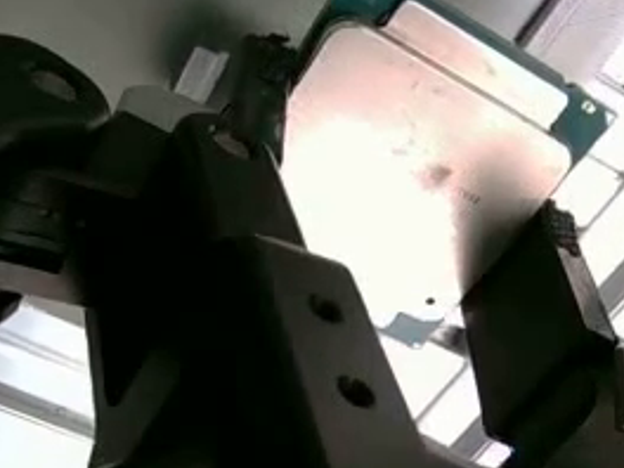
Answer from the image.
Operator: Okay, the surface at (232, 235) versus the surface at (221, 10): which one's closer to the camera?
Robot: The surface at (232, 235)
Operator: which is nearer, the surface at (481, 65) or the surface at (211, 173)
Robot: The surface at (211, 173)
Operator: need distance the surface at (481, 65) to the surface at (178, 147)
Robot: About 5 centimeters
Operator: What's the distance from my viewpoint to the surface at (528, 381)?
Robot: About 14 centimeters
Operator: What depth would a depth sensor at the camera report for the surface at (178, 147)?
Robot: About 11 centimeters
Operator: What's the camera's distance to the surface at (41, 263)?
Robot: About 11 centimeters
